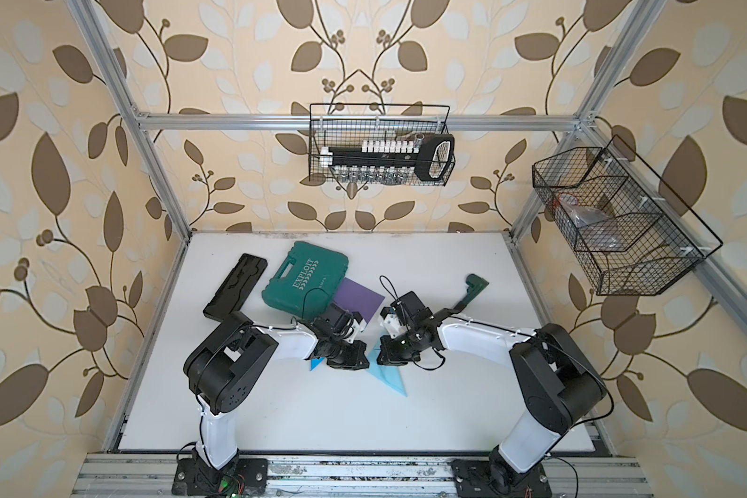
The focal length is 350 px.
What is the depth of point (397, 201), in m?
1.17
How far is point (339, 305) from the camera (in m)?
0.79
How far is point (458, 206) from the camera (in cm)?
118.1
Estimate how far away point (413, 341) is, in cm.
77.0
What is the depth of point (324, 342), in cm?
73.4
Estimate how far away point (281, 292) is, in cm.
100.6
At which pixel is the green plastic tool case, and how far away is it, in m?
(307, 282), 1.036 m
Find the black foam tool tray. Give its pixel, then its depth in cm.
(229, 299), 103.6 cm
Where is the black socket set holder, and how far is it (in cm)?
(428, 157), 85.6 cm
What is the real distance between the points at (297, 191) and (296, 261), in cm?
23.5
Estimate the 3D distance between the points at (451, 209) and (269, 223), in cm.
63.8
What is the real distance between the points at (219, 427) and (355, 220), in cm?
83.8
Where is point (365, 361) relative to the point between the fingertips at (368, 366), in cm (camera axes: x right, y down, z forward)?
-1.0, -1.8, -1.5
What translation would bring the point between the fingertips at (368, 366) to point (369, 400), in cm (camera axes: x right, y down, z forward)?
0.1, 8.6, -1.1
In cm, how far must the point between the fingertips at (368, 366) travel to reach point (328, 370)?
11.0
